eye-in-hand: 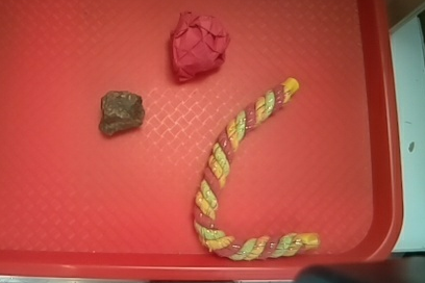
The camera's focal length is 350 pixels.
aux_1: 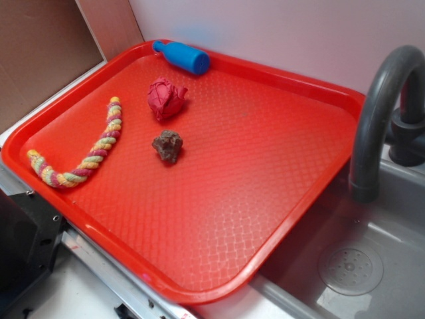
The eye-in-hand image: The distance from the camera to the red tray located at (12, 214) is 11 in.
